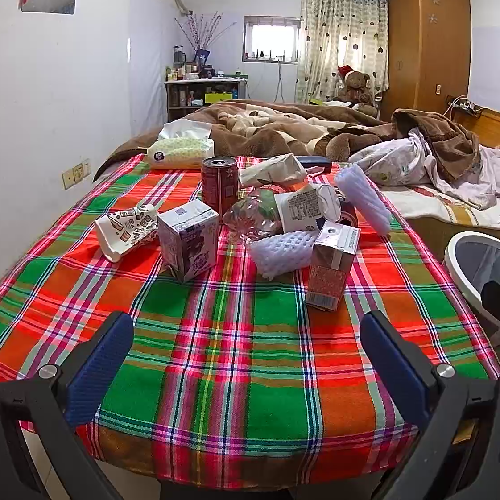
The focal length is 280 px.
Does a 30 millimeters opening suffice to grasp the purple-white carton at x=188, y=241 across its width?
no
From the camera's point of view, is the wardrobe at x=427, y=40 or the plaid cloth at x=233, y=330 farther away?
the wardrobe
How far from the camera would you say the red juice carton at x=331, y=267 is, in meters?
0.227 meters
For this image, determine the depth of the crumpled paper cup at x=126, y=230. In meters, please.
0.320 meters
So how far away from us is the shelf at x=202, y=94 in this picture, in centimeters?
237.0 centimeters
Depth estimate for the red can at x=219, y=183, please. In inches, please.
13.8 inches
